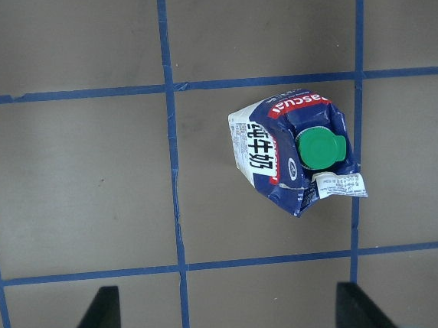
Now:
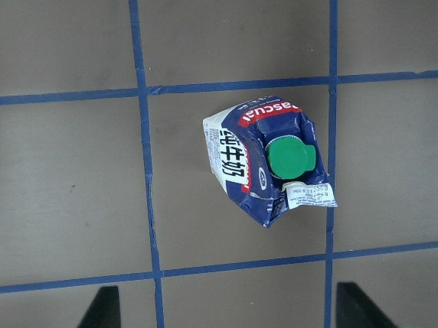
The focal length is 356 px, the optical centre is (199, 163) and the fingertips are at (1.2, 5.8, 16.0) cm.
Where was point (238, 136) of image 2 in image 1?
[267, 128]
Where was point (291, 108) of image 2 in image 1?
[321, 100]
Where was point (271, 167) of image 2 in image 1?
[301, 158]
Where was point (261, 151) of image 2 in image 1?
[292, 142]
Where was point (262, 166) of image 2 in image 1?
[292, 156]
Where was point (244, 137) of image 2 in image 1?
[274, 128]
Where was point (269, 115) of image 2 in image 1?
[299, 106]
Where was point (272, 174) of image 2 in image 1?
[302, 165]
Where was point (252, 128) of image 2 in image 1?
[282, 119]
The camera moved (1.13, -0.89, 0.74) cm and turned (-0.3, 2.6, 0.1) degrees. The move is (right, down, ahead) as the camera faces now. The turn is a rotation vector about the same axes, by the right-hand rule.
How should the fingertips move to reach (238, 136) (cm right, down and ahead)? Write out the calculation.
Match in image 1: (267, 128)
Lens distortion: small
Without the rotation = (267, 128) rotated by (0.3, -2.6, -0.1) degrees = (250, 126)
Shift in x = 250 - 238 = 12 px
Pixels from centre = 250 - 199 = 51 px
Depth = (focal length · move right - pixels from centre · move ahead) / shift = (356 · 1.13 - 51 · 0.74) / 12 = (402.28 - 37.74) / 12 = 364.54 / 12 = 30.4 cm
Right of the camera = (x - centre x) · depth / focal length = (238 - 199) · 30.4 / 356 = 3.3 cm
Down from the camera = (y - centre y) · depth / focal length = (136 - 163) · 30.4 / 356 = -2.3 cm
Offset = (right, down, depth) - fingertips = (3.3, -2.3, 30.4) - (1.2, 5.8, 16.0) = (2.1, -8.1, 14.4) cm
If I closed now, would that point be between the fingertips? no
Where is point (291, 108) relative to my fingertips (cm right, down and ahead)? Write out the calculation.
Match in image 1: (321, 100)
Lens distortion: small
Without the rotation = (321, 100) rotated by (0.3, -2.6, -0.1) degrees = (303, 99)
Shift in x = 303 - 291 = 12 px
Pixels from centre = 303 - 199 = 104 px
Depth = (focal length · move right - pixels from centre · move ahead) / shift = (356 · 1.13 - 104 · 0.74) / 12 = (402.28 - 76.96) / 12 = 325.32 / 12 = 27.1 cm
Right of the camera = (x - centre x) · depth / focal length = (291 - 199) · 27.1 / 356 = 7.0 cm
Down from the camera = (y - centre y) · depth / focal length = (108 - 163) · 27.1 / 356 = -4.2 cm
Offset = (right, down, depth) - fingertips = (7.0, -4.2, 27.1) - (1.2, 5.8, 16.0) = (5.8, -10.0, 11.1) cm
If I closed now, would that point be between the fingertips? no
